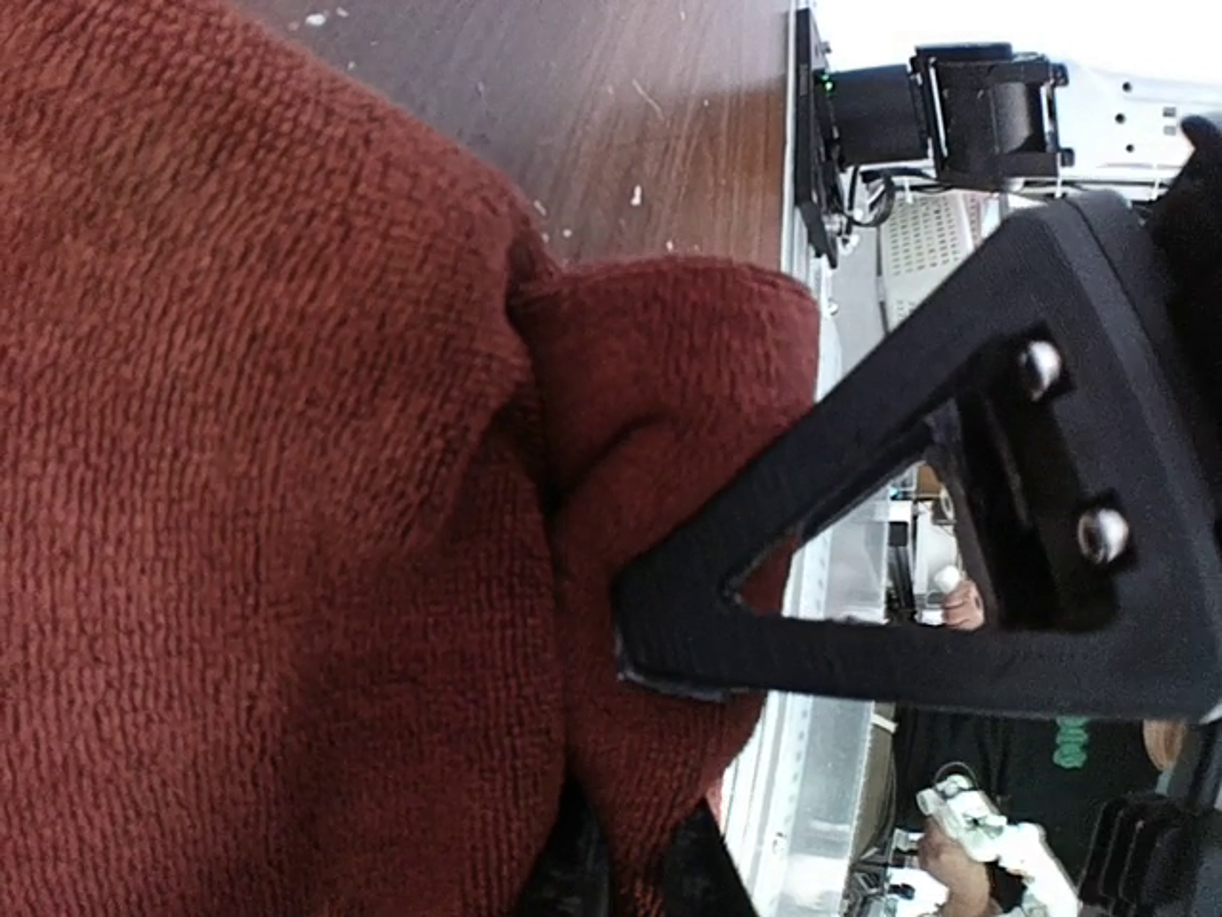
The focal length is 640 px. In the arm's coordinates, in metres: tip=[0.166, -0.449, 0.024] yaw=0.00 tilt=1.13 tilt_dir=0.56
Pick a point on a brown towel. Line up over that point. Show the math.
Brown towel: at (340, 457)
Going straight down, the gripper lands at: (523, 781)
Gap right in the picture ≈ -0.041 m
Gap up in the picture ≈ 0.053 m
Picture right, in the arm's axes = (cos(yaw), sin(yaw)) = (cos(0.00), sin(0.00)) = (1.000, 0.000)
Picture up, in the arm's axes = (-sin(yaw), cos(yaw)) = (0.000, 1.000)
Move = gap right · picture right + gap up · picture up = -0.041 · (1.000, 0.000) + 0.053 · (0.000, 1.000) = (-0.041, 0.053) m
Goal = tip + move = (0.166, -0.449) + (-0.041, 0.053) = (0.125, -0.396) m
Length of the move = √((-0.041)² + 0.053²) = 0.067 m
Already lined up (within 0.02 m)? 0.067 ≥ 0.02, so no
